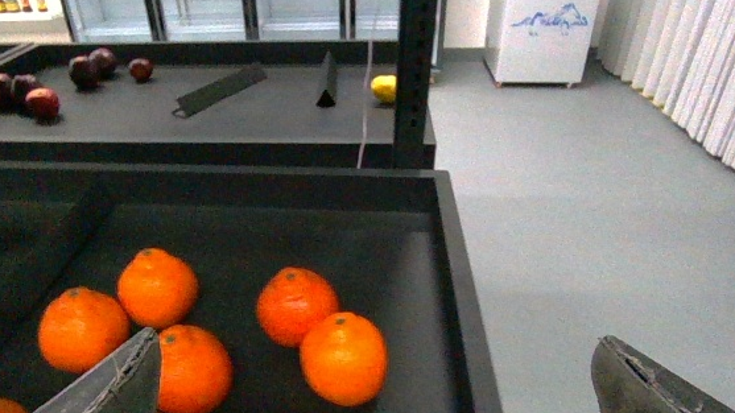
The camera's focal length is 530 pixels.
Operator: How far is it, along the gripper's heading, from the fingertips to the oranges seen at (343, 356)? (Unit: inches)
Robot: About 12.7 inches, forward only.
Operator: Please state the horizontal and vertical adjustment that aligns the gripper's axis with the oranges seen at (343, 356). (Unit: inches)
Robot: You'd move 0.1 inches to the right and 12.0 inches down.
